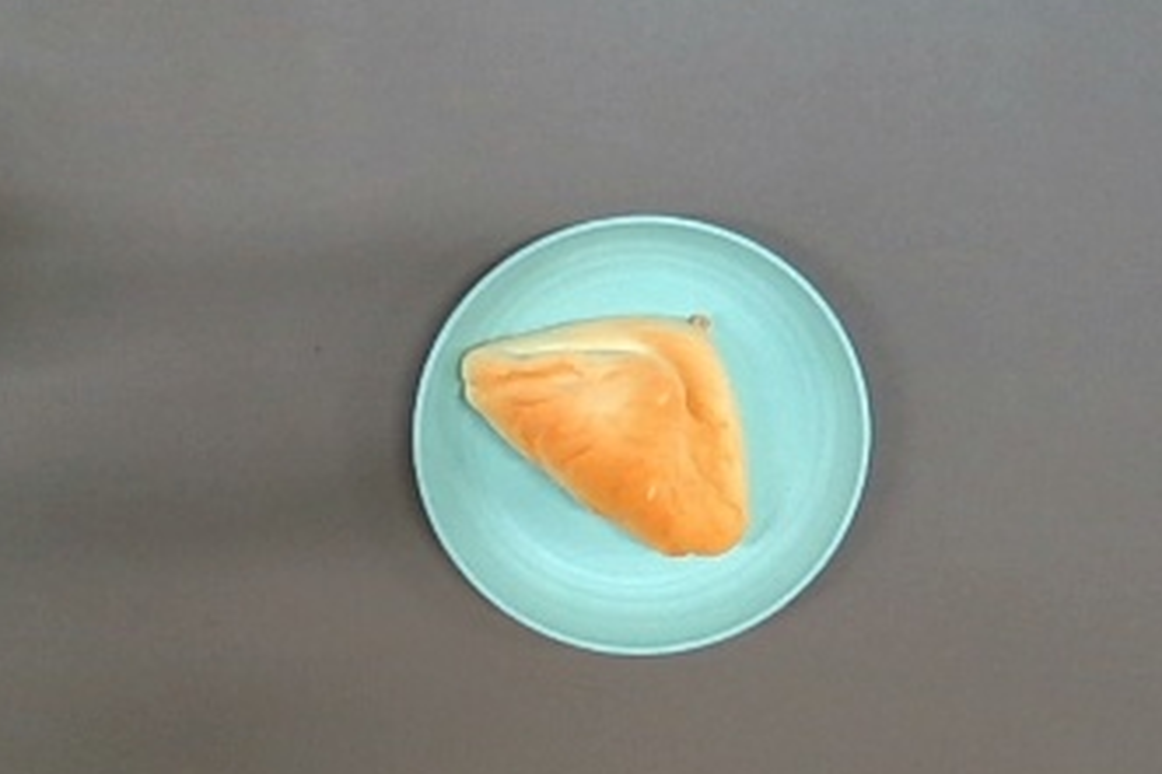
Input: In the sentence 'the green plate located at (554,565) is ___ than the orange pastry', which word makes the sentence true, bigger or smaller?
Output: Bigger
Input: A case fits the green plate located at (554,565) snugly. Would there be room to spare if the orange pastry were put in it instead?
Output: Yes
